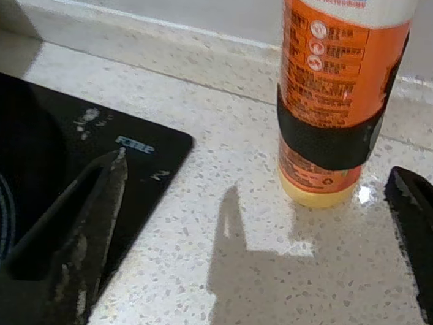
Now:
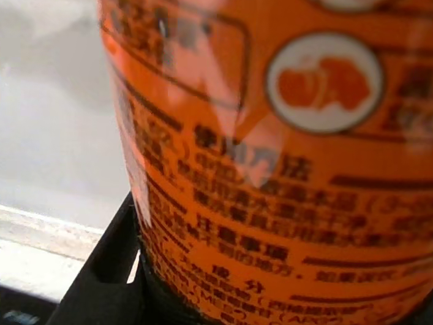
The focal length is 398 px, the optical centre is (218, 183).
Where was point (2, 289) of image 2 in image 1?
[110, 112]
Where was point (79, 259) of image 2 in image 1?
[206, 86]
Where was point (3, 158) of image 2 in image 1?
out of view
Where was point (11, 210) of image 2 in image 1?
[122, 14]
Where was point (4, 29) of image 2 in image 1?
out of view
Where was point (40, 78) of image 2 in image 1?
out of view
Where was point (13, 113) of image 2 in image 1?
out of view
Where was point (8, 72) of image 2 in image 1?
out of view
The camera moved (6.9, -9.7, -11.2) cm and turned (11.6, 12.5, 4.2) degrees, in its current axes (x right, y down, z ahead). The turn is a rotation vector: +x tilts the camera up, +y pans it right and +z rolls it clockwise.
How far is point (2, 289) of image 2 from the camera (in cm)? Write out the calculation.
In image 1: (110, 112)
Lens distortion: small
Corrected for the turn = (110, 112) rotated by (-11.6, -12.5, -4.2) degrees = (9, 203)
Shift in y = 203 - 289 = -86 px
Pixels from centre = 203 - 183 = 20 px
Depth = (focal length * move down - pixels from centre * move ahead) / shift = (398 * (-9.7) - 20 * (-11.2)) / (-86) = (-3860.6 - (-224)) / (-86) = -3636.6 / (-86) = 42.3 cm
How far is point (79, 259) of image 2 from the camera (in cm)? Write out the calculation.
In image 1: (206, 86)
Lens distortion: small
Corrected for the turn = (206, 86) rotated by (-11.6, -12.5, -4.2) degrees = (114, 171)
Shift in y = 171 - 259 = -88 px
Pixels from centre = 171 - 183 = -12 px
Depth = (focal length * move down - pixels from centre * move ahead) / shift = (398 * (-9.7) - (-12) * (-11.2)) / (-88) = (-3860.6 - 134.4) / (-88) = -3995 / (-88) = 45.4 cm
